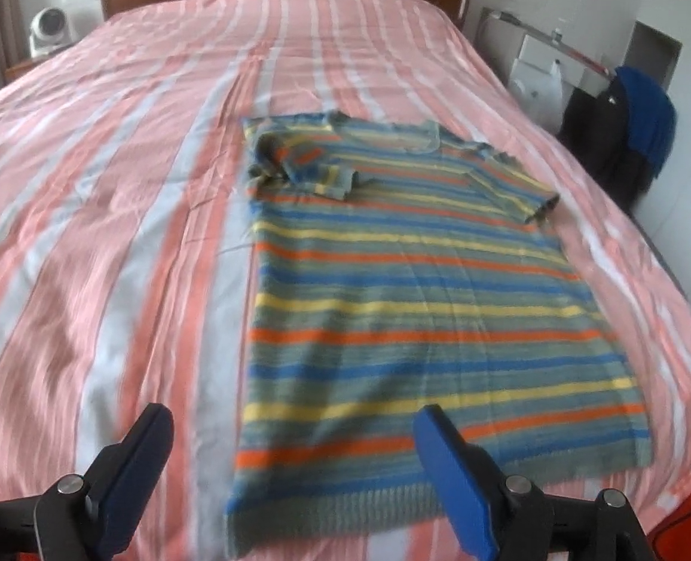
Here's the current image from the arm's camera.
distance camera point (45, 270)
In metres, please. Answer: 0.234 m.
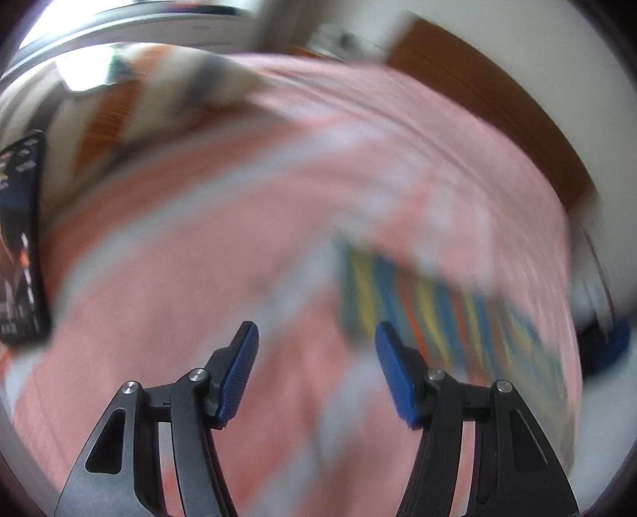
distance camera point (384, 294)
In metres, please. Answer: 0.194 m.
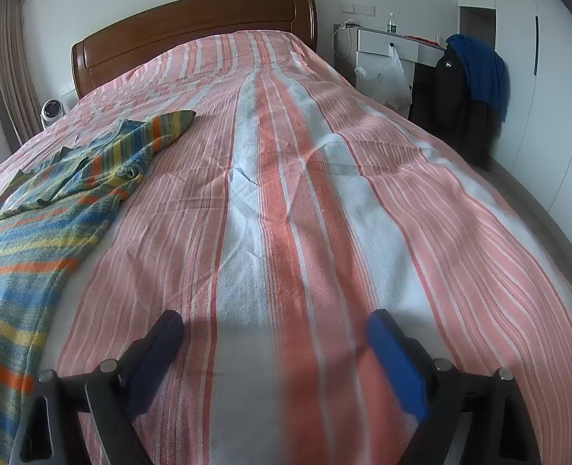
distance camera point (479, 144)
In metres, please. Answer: 1.307 m.
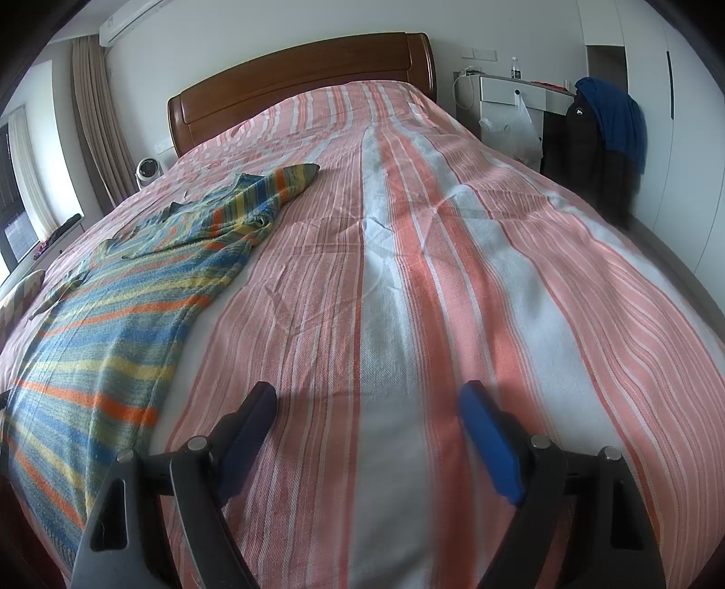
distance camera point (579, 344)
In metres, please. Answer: 0.103 m.
